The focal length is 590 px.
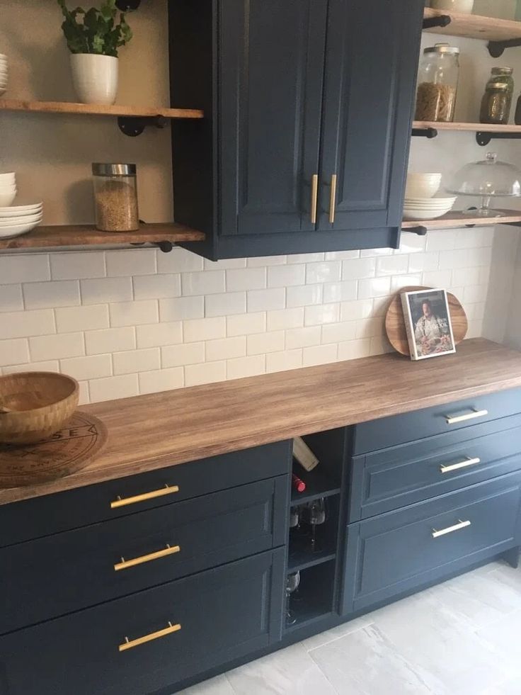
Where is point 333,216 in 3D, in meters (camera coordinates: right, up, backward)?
(0.22, 0.40, -1.79)

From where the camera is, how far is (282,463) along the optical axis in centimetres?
180

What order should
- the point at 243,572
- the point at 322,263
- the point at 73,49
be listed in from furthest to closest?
the point at 322,263 > the point at 243,572 > the point at 73,49

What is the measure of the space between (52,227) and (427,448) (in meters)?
1.44

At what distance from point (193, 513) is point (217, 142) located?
1.04 metres

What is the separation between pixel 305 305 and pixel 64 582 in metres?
1.24

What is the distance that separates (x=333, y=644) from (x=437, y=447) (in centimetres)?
80

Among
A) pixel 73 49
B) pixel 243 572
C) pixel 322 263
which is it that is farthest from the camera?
pixel 322 263

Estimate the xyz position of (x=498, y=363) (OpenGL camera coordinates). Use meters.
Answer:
(0.96, -0.07, -2.37)

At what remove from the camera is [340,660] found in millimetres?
2047

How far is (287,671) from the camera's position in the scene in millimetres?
1996

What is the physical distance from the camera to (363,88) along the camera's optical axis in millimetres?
1726

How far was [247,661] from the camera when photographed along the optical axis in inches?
79.7

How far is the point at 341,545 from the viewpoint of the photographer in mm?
2029

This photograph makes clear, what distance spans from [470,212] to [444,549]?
4.34 feet

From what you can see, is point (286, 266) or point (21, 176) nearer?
point (21, 176)

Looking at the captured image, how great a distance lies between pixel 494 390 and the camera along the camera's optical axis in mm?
2172

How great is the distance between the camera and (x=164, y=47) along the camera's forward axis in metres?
1.76

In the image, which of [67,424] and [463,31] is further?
[463,31]

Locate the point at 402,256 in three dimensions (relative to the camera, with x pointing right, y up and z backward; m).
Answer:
(0.58, 0.37, -2.40)

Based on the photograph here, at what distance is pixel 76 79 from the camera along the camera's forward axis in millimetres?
1512

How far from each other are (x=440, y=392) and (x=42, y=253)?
1.39 m
